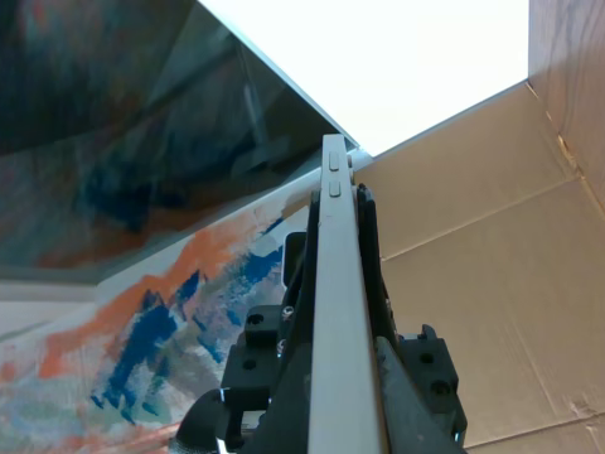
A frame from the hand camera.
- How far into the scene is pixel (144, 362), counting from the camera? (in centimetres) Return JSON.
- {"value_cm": 106.4}
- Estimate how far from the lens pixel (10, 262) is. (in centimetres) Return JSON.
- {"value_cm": 120.5}
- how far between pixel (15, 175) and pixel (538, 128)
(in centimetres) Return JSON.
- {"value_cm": 122.9}
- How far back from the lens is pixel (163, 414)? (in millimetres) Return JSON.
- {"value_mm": 1009}
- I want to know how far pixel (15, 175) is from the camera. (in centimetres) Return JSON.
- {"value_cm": 108.8}
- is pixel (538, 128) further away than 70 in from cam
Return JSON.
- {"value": false}
